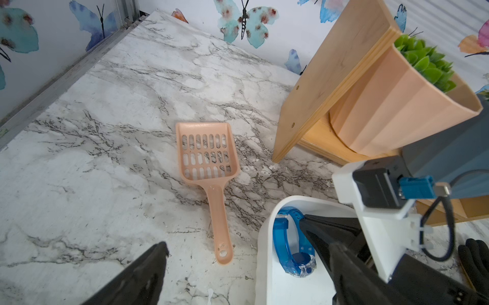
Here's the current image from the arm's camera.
Q: What planar nudge makes the fingers point straight at the blue watch located at (x=298, y=264)? Measure in inches. No need to be exact.
A: Right 2in / down 4in
Q: left shift needed to align gripper with the peach slotted plastic scoop located at (x=207, y=156)?
A: Yes
Q: if the hand moves 5.6in straight ahead, does it still fall short of the peach slotted plastic scoop located at (x=207, y=156)
A: Yes
Q: Question for the scene: gripper goes 5in ahead in its facing direction — is the blue watch located at (x=298, y=264) still beyond it?
A: No
